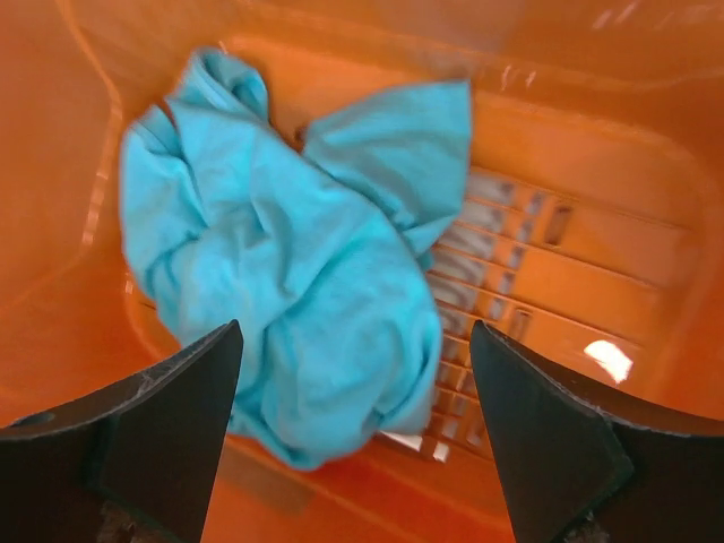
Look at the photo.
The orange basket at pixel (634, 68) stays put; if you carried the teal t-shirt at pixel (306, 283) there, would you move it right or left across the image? Right.
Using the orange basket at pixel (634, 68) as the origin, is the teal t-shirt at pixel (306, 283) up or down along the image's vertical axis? Down.
